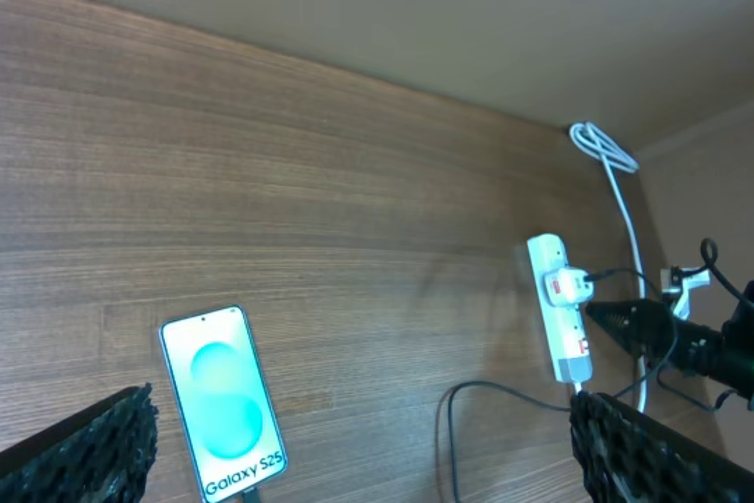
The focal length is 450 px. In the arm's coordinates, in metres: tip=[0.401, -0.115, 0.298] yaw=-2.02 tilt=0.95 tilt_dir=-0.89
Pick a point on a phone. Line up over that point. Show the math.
Phone: at (233, 435)
Where the gripper would land: (158, 421)
Error right in the picture ≈ 0.057 m
Error up in the picture ≈ -0.009 m
Picture right, in the arm's axes = (cos(yaw), sin(yaw)) = (cos(-2.02), sin(-2.02)) = (-0.434, -0.901)
Picture up, in the arm's axes = (-sin(yaw), cos(yaw)) = (0.901, -0.434)
Move = error right * picture right + error up * picture up = 0.057 * (-0.434, -0.901) + (-0.009) * (0.901, -0.434) = (-0.033, -0.047) m
Goal = tip + move = (0.401, -0.115) + (-0.033, -0.047) = (0.368, -0.162) m
Length of the move = sqrt((-0.033)^2 + (-0.047)^2) = 0.057 m
Lined up before moving (within 0.02 m)? 0.057 >= 0.02, so no
